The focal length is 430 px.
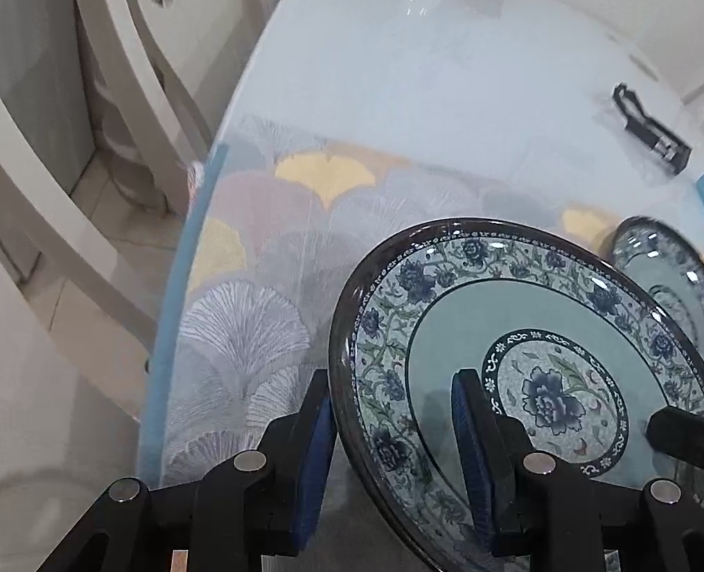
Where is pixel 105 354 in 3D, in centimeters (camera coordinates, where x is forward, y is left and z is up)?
(83.6, 55.7, -15.5)

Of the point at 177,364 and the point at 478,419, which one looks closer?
the point at 478,419

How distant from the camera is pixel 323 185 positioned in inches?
8.96

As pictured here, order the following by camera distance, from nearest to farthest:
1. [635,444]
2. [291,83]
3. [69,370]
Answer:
[635,444] < [69,370] < [291,83]

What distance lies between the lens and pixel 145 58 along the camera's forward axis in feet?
0.91

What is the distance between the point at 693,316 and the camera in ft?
0.86

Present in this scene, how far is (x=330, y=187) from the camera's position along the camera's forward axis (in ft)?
0.75

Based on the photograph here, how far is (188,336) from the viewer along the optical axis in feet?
0.55

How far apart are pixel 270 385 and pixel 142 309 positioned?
0.20 meters

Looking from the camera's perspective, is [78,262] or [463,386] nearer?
[463,386]

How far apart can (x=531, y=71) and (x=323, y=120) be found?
0.996 ft

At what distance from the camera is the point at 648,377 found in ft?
0.50

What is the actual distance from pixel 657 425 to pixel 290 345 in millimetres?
155

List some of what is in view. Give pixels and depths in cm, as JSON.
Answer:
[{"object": "lifted plate", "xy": [528, 365], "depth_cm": 15.2}, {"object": "patterned cloth", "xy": [261, 268], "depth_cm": 19.3}]

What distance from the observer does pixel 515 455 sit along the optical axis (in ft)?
0.26

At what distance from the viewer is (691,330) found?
0.833ft

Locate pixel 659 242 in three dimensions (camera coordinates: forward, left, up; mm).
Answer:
(283, -251, 34)

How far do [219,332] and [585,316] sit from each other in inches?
6.34
